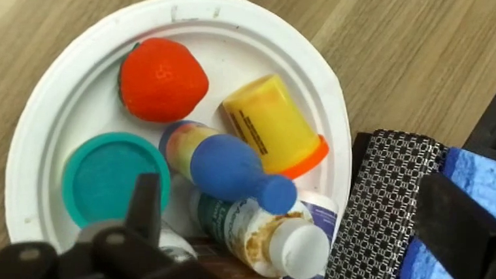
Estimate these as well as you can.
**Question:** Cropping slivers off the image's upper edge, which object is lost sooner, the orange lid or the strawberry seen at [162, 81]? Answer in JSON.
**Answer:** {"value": "the strawberry"}

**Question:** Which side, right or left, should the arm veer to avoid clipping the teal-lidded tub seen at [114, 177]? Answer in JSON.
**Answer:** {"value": "right"}

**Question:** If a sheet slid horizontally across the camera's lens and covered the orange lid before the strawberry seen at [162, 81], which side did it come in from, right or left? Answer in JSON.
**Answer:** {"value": "right"}

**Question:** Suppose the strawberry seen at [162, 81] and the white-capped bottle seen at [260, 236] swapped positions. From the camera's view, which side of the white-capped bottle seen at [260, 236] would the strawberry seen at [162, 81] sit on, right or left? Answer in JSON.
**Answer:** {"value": "right"}

